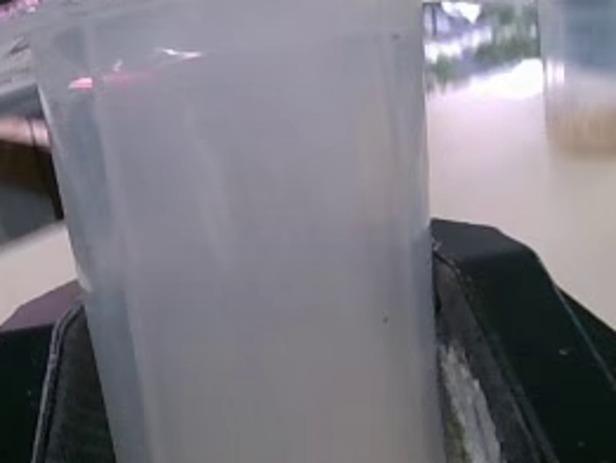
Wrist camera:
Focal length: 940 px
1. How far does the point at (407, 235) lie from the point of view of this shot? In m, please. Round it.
0.08 meters
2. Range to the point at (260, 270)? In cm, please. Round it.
8 centimeters
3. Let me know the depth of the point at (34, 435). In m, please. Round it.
0.07 meters
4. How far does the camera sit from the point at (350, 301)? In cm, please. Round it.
8 centimeters
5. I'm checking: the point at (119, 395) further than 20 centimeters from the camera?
nope
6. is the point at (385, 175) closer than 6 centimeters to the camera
nope
